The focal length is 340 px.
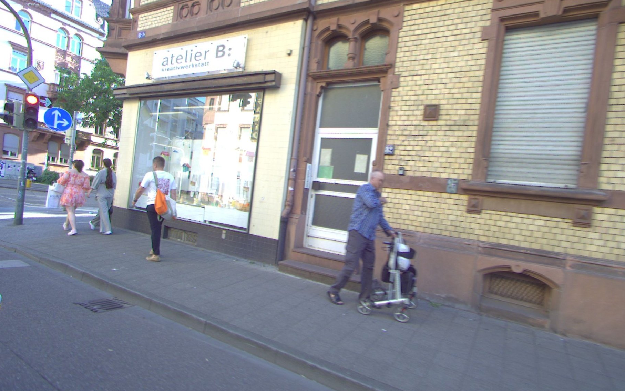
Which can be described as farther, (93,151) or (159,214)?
(93,151)

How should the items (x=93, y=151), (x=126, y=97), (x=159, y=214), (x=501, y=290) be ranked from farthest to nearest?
(x=93, y=151)
(x=126, y=97)
(x=159, y=214)
(x=501, y=290)

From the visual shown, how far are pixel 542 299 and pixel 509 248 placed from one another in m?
0.76

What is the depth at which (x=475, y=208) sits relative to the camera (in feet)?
15.6

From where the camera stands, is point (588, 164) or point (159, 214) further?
point (159, 214)

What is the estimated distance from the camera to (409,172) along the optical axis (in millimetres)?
5270

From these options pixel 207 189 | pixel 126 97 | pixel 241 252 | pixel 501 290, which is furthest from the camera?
pixel 126 97

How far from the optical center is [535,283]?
4.43 meters

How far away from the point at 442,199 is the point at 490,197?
2.11 feet

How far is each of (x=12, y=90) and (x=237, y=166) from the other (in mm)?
38821

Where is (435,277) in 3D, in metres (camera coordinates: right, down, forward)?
(1.77, 1.14, 4.84)

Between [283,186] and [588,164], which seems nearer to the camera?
[588,164]

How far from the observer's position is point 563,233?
4.23 metres

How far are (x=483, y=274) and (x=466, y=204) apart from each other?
968mm

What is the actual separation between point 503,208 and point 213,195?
588cm

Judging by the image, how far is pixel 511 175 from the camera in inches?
186

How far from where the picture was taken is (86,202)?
8078 mm

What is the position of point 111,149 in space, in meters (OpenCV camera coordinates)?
(-24.52, -5.37, 42.34)

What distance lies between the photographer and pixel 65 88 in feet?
109

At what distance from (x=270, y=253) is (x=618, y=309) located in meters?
4.95

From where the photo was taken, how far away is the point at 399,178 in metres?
5.32

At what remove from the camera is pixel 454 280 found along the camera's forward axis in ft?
15.5

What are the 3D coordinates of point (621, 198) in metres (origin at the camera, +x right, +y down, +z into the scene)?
(3.65, 0.03, 3.94)
